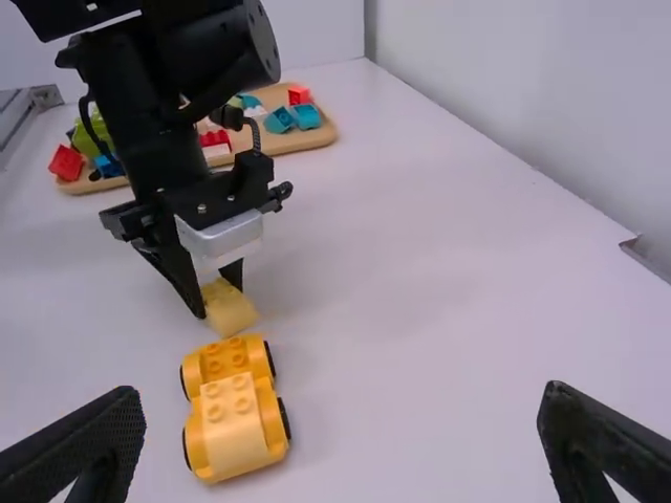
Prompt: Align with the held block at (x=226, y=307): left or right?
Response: left

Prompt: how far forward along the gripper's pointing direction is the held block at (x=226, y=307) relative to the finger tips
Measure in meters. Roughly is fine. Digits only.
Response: 0.21

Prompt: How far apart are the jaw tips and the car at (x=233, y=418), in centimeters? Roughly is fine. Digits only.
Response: 16

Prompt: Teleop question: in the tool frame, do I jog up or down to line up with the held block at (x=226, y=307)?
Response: down

